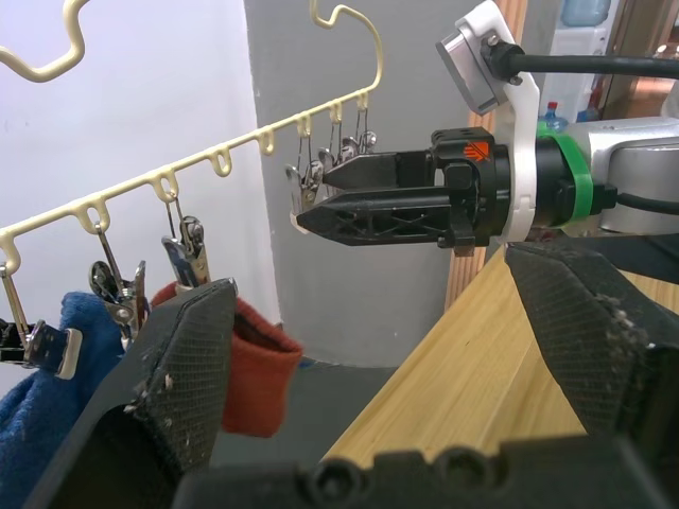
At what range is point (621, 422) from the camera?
6.7cm

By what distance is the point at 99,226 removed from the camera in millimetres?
177

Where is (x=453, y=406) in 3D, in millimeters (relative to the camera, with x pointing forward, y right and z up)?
(394, 109, -142)

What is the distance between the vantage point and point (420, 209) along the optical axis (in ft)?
0.63

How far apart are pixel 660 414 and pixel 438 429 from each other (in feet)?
1.11

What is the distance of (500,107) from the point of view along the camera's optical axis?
200 millimetres

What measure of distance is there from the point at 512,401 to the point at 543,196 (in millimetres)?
268

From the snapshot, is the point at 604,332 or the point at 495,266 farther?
the point at 495,266

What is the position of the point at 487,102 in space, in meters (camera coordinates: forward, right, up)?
(0.193, 0.069, 0.071)

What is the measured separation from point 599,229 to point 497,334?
0.956 feet

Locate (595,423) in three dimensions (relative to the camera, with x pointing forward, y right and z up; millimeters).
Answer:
(74, 46, -30)

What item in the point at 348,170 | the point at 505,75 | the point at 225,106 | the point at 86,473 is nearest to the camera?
the point at 86,473

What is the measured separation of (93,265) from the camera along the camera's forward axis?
194mm

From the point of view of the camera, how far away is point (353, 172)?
0.25m

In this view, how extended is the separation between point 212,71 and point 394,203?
79.5 centimetres

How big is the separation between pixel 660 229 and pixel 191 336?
0.23 m

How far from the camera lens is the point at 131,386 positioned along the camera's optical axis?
63mm

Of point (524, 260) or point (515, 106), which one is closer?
point (524, 260)

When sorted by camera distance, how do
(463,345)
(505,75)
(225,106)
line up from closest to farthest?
(505,75), (463,345), (225,106)

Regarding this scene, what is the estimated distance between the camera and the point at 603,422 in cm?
7.1

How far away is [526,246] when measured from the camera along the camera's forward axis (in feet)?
0.34

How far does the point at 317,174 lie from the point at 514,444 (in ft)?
0.69

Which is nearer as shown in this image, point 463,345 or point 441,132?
point 441,132
